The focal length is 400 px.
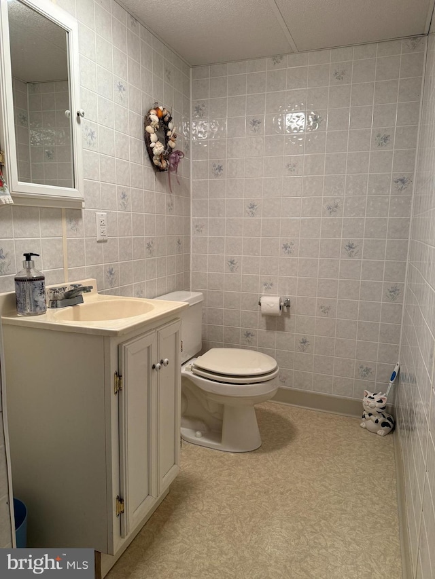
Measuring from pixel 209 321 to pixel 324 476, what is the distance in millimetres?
1274

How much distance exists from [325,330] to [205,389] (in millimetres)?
936

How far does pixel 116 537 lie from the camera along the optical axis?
1.34 meters

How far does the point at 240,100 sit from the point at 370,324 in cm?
164

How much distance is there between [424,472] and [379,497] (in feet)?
2.67

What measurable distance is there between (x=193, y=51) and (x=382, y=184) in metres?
1.38

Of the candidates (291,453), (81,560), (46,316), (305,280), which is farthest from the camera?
(305,280)

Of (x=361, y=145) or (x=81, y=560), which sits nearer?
(x=81, y=560)

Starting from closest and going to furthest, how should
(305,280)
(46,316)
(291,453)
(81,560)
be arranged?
(81,560), (46,316), (291,453), (305,280)

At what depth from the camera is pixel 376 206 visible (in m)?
2.38

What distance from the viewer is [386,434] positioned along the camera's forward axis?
237cm

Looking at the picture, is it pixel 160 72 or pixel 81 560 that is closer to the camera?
pixel 81 560

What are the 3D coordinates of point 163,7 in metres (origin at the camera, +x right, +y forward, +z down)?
(-0.26, 1.93, -1.35)

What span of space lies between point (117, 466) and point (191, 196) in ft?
6.27

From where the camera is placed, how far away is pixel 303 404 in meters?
2.70

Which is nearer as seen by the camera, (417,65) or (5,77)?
(5,77)

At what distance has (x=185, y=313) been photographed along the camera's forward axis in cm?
233

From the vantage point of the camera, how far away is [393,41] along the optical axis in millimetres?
2238

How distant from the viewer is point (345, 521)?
1654 millimetres

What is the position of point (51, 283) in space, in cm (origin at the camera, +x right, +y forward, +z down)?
(-66, 162, -2)

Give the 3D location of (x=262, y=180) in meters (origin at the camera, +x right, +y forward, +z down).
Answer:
(0.29, 2.62, -0.70)

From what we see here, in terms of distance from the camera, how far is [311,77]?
2.43 metres

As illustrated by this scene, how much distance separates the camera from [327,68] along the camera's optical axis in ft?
7.84
